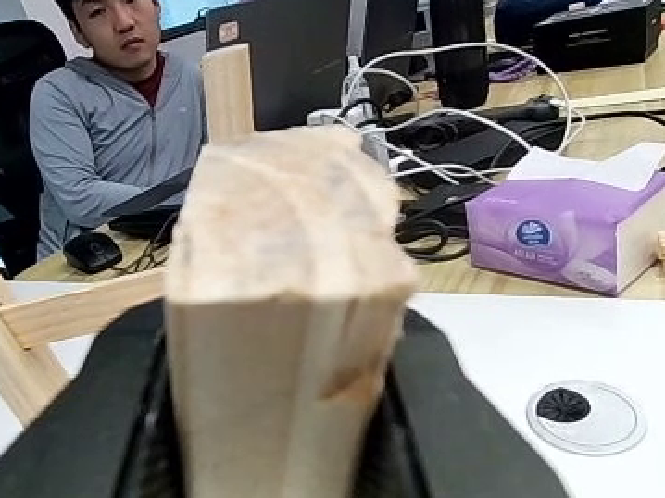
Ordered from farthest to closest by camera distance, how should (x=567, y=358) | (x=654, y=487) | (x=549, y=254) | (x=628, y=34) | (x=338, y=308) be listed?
1. (x=628, y=34)
2. (x=549, y=254)
3. (x=567, y=358)
4. (x=654, y=487)
5. (x=338, y=308)

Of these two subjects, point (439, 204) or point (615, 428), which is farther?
point (439, 204)

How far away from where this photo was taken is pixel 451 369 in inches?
2.83

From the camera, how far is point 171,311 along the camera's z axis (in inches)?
2.31

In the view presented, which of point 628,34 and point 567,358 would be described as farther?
point 628,34

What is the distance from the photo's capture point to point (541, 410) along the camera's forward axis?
0.320 metres

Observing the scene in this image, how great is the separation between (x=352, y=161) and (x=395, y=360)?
0.097 ft

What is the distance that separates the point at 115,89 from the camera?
1.074 meters

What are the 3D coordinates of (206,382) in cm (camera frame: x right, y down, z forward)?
(-1.4, 1.5, 6.2)

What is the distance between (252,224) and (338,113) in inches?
27.97

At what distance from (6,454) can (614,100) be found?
863mm

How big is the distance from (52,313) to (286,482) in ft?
0.470

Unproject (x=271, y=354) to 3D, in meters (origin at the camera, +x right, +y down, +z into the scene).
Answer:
(-0.007, 0.012, 0.062)

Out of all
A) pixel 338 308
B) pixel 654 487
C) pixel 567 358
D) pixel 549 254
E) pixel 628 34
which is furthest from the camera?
pixel 628 34

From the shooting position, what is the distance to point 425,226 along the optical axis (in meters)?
0.547

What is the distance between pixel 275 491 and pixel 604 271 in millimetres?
403

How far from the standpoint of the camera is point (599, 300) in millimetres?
398

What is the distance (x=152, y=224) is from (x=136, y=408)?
719 mm

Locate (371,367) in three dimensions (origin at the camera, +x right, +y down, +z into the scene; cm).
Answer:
(0.4, 1.4, 6.6)

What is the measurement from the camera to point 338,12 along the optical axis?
0.839 m

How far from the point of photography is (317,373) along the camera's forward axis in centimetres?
6.4

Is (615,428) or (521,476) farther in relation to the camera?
(615,428)

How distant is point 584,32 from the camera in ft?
3.331
